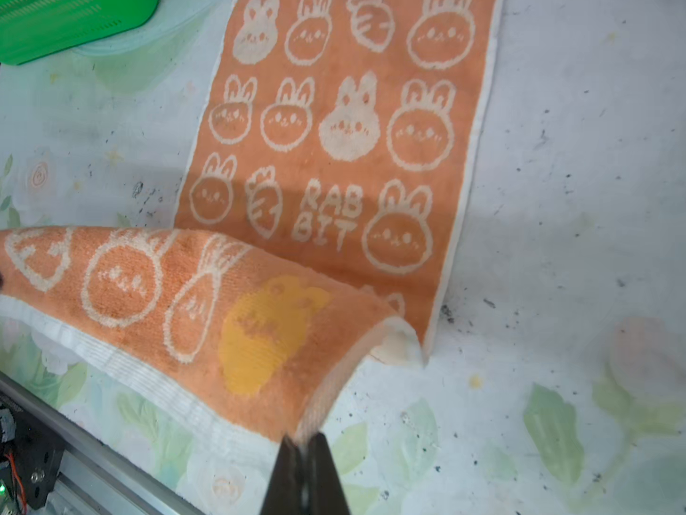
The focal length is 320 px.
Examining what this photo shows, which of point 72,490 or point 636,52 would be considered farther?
point 72,490

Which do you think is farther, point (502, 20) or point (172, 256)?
point (502, 20)

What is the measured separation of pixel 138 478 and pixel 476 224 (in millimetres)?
359

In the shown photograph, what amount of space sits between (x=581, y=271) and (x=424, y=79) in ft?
0.540

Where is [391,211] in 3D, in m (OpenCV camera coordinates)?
(0.035, -0.032, 0.247)

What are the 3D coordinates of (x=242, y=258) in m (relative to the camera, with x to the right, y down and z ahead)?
(-0.048, 0.001, 0.145)

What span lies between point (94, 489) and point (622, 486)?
427 mm

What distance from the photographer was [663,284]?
7.99 inches

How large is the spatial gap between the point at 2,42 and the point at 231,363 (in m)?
0.550

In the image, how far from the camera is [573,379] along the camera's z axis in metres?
0.205

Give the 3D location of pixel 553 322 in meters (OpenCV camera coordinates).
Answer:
(0.128, 0.038, 0.212)

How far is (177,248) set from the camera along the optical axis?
0.504ft

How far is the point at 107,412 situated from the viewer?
0.291 meters

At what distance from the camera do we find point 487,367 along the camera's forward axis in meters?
0.217

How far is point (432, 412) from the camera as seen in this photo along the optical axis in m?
0.220

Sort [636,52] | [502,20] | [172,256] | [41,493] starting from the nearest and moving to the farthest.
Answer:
1. [172,256]
2. [636,52]
3. [502,20]
4. [41,493]

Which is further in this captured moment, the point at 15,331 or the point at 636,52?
the point at 15,331

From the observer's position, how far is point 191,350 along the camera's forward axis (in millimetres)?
131

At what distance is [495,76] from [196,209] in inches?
10.49

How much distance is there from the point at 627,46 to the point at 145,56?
1.423ft

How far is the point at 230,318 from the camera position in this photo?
12.5 cm

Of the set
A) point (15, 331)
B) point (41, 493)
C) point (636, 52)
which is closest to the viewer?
point (636, 52)

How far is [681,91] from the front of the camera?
0.710 feet
